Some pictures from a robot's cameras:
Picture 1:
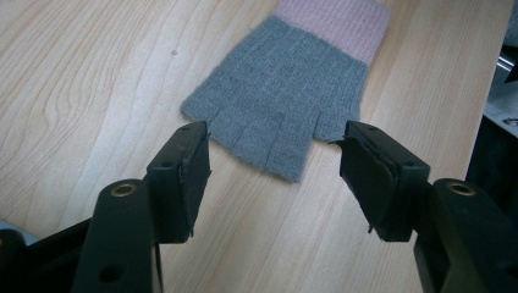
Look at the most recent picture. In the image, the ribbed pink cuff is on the right.
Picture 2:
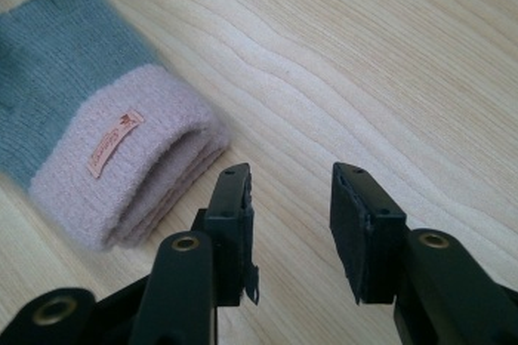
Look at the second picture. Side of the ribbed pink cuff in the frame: left.
